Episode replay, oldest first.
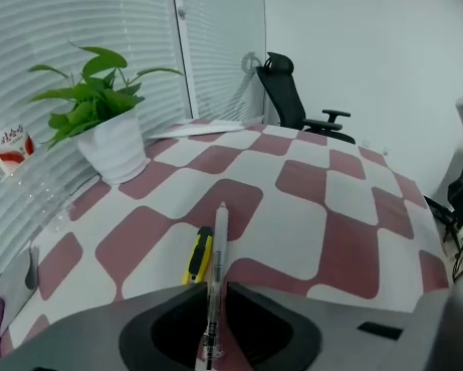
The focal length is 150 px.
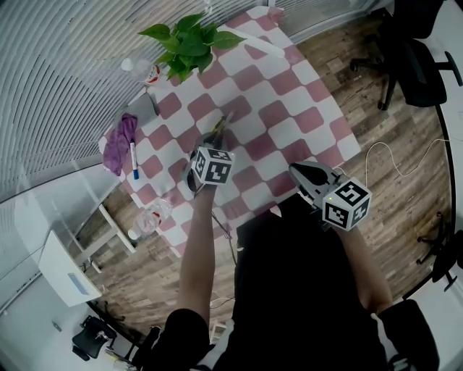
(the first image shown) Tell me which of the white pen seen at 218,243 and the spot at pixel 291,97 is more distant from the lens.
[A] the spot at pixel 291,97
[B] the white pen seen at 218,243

[A] the spot at pixel 291,97

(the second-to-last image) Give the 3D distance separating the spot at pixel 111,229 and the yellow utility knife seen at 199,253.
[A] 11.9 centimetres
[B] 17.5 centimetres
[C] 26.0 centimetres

[A] 11.9 centimetres

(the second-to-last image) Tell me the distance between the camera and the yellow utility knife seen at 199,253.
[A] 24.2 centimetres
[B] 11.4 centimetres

[B] 11.4 centimetres

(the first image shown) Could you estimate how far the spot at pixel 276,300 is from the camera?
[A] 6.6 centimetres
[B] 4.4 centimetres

[A] 6.6 centimetres

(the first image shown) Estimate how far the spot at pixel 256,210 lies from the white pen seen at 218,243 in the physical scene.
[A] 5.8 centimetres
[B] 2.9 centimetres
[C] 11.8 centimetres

[A] 5.8 centimetres

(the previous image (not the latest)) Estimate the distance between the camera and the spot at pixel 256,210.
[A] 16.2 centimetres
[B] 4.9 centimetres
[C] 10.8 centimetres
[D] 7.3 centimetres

[A] 16.2 centimetres

